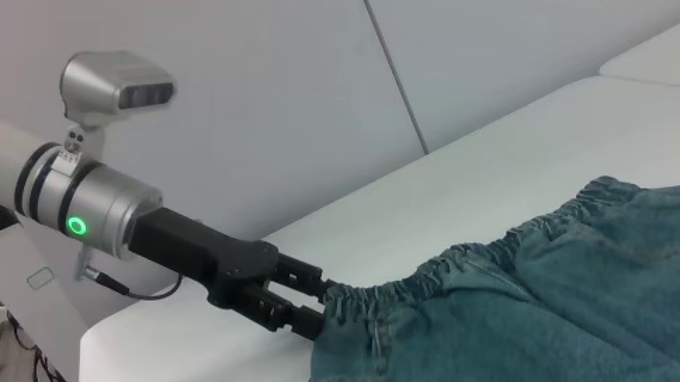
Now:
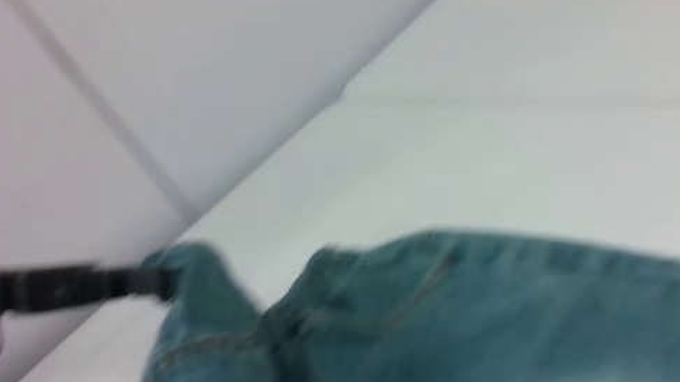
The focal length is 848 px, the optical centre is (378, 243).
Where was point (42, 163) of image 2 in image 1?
[321, 58]
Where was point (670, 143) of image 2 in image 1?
out of view
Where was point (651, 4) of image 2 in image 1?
out of view
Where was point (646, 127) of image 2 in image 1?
out of view
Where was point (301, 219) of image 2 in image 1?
[550, 167]
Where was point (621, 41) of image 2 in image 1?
out of view
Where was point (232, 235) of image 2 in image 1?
[473, 168]
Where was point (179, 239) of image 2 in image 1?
[415, 162]
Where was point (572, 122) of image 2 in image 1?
out of view
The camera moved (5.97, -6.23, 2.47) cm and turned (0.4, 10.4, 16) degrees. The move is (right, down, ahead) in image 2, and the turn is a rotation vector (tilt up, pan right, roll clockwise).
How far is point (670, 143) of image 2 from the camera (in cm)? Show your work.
Match in image 1: out of view, so can't triangulate
Depth ≈ 51.4 cm
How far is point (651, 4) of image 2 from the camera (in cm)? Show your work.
Match in image 1: out of view, so can't triangulate
Depth ≈ 67.2 cm
